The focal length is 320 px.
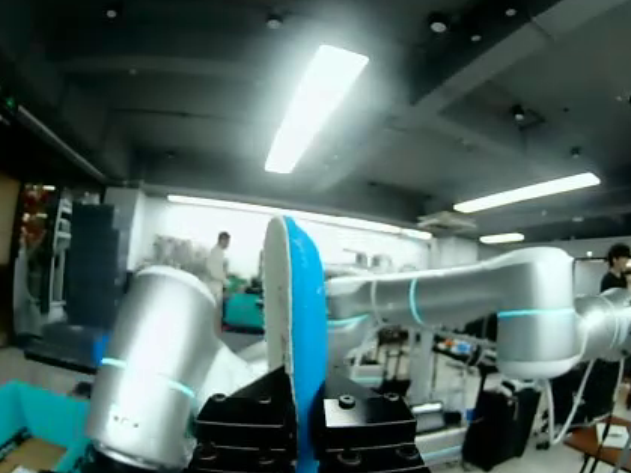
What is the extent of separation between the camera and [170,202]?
5121 mm

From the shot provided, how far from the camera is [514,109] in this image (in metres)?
2.69

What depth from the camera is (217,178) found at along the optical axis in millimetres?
5152

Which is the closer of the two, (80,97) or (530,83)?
(530,83)

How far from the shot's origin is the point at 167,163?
4994 millimetres

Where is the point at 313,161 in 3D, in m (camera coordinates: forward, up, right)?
(4.472, 1.067, -0.018)

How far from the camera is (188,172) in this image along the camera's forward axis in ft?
16.62

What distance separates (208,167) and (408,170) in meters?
3.27

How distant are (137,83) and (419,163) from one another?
12.259 feet

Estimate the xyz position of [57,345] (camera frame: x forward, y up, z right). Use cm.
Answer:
(114.3, -52.7, -130.2)

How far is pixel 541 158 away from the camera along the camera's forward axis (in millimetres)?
3141

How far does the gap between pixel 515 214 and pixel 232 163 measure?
16.660 ft

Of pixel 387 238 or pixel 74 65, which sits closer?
pixel 74 65

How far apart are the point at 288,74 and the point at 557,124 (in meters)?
2.93

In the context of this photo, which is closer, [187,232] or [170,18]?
[170,18]

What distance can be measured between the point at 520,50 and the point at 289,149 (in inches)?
82.94

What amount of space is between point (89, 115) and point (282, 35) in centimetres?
301.9

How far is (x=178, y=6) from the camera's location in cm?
188.9

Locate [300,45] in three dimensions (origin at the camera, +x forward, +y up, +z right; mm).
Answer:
(2372, 1635, -120)

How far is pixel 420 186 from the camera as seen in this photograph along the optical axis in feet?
16.20

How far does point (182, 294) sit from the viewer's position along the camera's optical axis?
0.28m

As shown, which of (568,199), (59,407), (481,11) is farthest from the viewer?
(568,199)

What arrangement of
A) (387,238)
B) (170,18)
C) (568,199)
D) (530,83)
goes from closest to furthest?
(170,18), (530,83), (568,199), (387,238)
